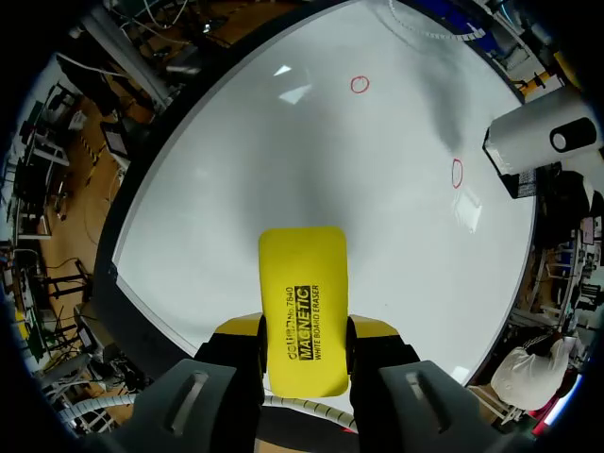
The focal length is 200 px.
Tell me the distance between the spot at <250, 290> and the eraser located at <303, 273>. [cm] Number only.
10.4
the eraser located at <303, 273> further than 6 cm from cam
yes
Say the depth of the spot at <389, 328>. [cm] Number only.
7.7
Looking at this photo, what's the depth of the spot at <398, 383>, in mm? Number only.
44
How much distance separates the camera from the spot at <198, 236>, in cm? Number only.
17.8
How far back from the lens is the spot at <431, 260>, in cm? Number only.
18.7
